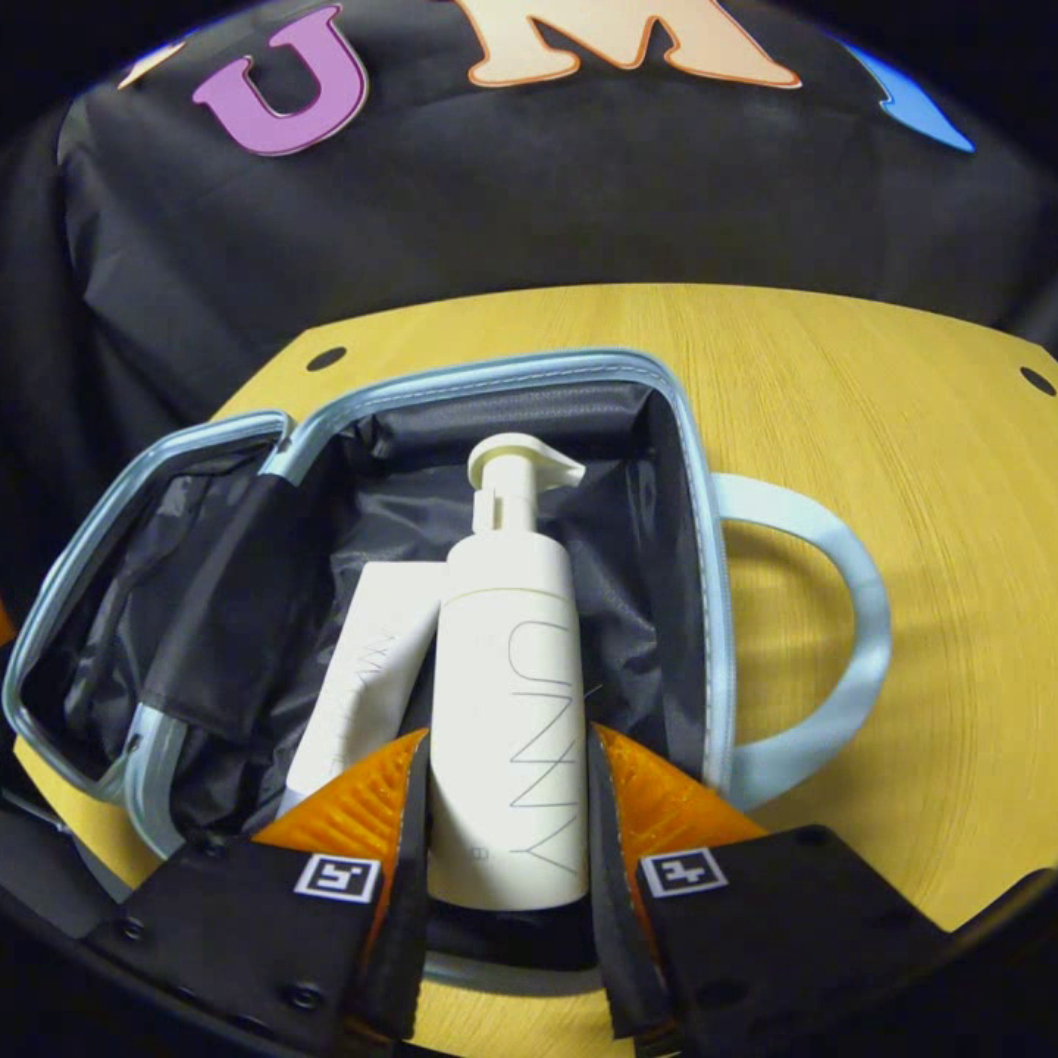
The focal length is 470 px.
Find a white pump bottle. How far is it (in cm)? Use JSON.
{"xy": [504, 707], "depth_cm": 12.0}
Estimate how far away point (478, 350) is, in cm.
46.1
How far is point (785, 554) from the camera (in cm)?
23.7
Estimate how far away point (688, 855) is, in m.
0.06
